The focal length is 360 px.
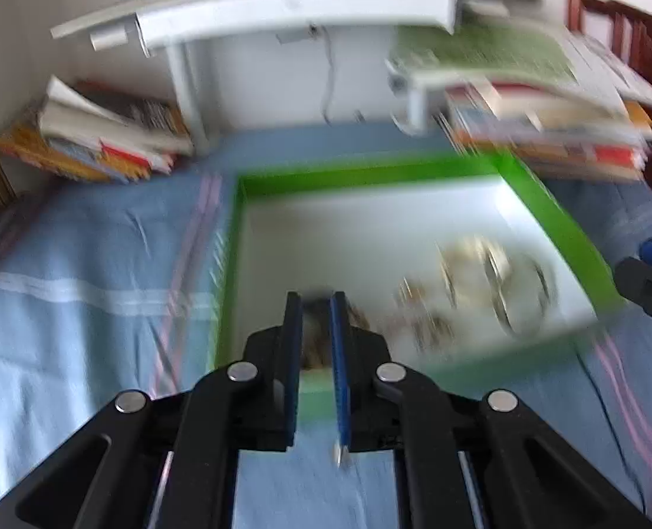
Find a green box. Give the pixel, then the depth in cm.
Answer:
[228,260], 24.8 cm

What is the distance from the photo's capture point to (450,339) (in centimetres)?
26.9

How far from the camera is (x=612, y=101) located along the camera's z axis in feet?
0.83

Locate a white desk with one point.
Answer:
(284, 7)

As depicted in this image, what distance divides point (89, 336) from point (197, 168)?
27.2cm

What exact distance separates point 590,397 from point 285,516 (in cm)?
23.7

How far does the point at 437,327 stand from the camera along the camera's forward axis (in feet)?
0.90

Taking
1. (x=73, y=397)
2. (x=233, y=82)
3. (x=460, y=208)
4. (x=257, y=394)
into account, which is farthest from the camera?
(x=233, y=82)

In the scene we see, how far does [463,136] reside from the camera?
0.38 m

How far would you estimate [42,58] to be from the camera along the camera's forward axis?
40.5 centimetres

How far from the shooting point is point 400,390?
0.246 feet

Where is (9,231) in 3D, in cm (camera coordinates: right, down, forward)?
(-45.6, -2.7, 37.6)

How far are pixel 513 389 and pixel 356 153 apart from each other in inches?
14.74

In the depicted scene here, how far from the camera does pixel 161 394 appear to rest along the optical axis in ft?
0.80

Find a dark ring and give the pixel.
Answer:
(313, 317)

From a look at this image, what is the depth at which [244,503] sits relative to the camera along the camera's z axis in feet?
0.63

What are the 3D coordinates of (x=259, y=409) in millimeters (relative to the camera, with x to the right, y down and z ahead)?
(-14, 32, 74)

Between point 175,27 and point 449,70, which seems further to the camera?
point 449,70

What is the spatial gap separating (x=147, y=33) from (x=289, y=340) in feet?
0.85

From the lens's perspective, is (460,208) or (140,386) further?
(460,208)
